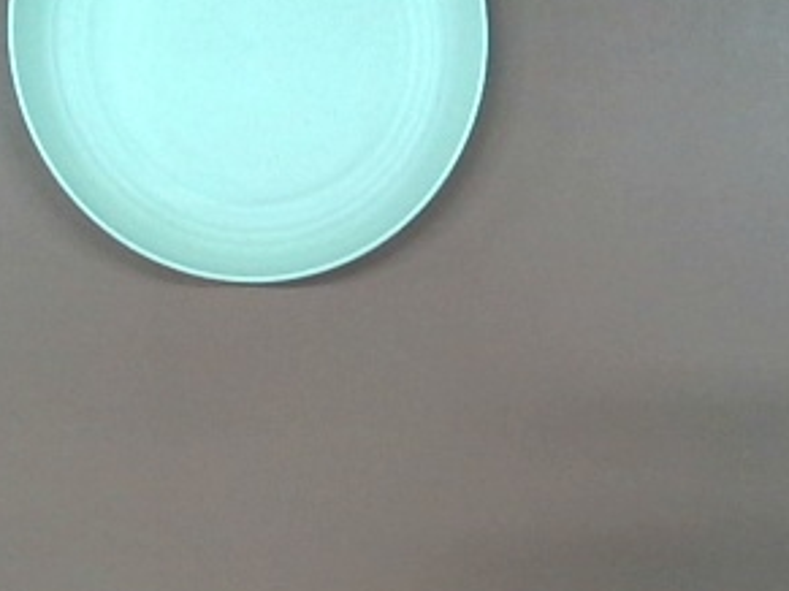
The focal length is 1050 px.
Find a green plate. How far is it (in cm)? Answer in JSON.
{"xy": [248, 28], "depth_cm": 51.2}
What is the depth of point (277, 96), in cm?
51.9
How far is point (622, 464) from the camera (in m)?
0.57
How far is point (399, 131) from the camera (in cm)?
52.3
